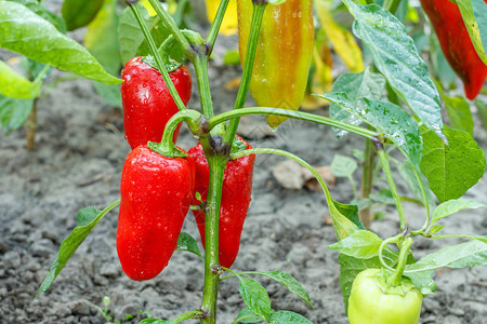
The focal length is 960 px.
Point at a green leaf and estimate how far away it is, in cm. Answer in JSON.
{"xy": [75, 241], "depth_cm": 78.7}
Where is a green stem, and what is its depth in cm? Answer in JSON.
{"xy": [294, 116], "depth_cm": 65.6}
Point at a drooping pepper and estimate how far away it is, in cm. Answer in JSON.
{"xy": [152, 210], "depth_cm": 71.2}
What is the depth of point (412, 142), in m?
0.661
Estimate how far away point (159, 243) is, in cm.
72.6
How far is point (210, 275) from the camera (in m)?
0.738
